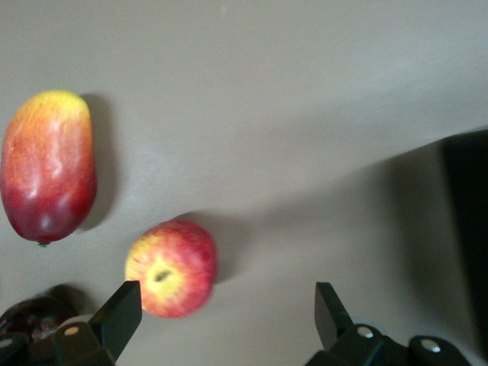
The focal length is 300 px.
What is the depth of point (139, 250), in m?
0.209
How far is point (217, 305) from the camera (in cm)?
27.7
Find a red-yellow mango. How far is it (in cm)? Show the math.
Pixel: (47, 164)
Edge pixels: (41, 93), (53, 240)
Size in pixels = sqrt((53 - 41)**2 + (240 - 93)**2) = 147 px
True size ~ 11.2 cm
Depth = focal length * true size / size in pixels = 300 * 11.2 / 147 = 22.9 cm
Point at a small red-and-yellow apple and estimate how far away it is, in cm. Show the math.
Pixel: (171, 268)
Edge pixels: (151, 230), (199, 307)
Size in pixels = sqrt((199 - 151)**2 + (307 - 230)**2) = 91 px
True size ~ 6.6 cm
Depth = focal length * true size / size in pixels = 300 * 6.6 / 91 = 21.8 cm
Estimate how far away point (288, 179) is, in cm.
26.3
